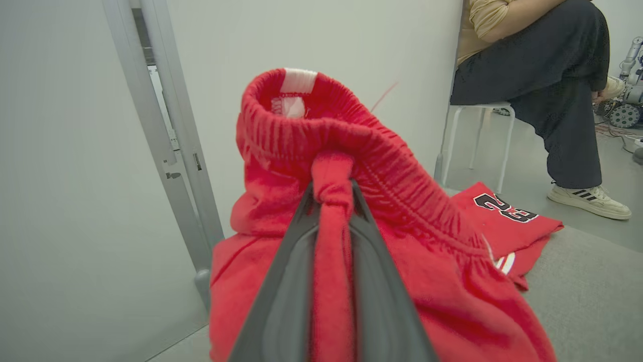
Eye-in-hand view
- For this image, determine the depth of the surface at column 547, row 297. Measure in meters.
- 0.309 m.
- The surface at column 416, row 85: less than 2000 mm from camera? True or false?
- True.
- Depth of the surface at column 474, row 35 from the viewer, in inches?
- 40.8 in.
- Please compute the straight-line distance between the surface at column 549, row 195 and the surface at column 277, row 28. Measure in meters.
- 1.537 m.
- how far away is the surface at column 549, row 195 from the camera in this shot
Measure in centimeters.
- 123.8 cm.
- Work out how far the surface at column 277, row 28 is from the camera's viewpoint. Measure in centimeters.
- 49.4 cm.
